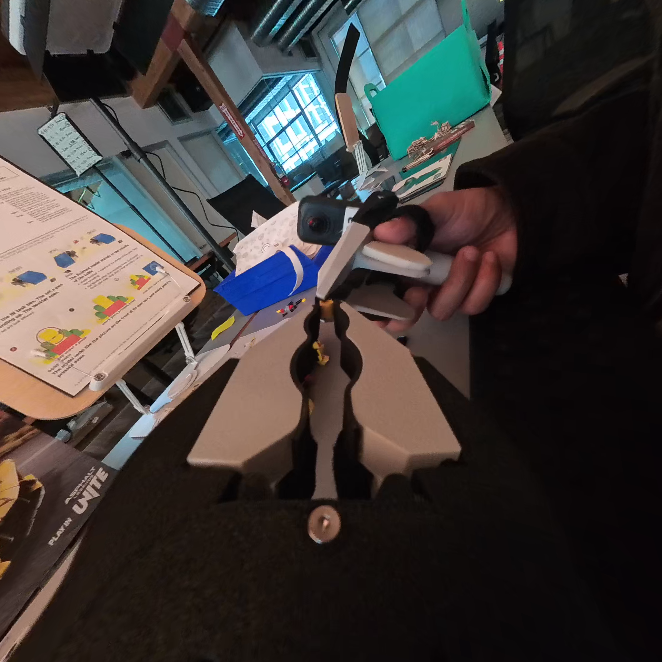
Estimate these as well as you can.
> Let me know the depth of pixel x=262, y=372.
9 centimeters
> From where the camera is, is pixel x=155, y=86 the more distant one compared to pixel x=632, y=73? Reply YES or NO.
YES
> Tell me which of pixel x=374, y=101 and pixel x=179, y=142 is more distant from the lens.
Pixel x=179, y=142
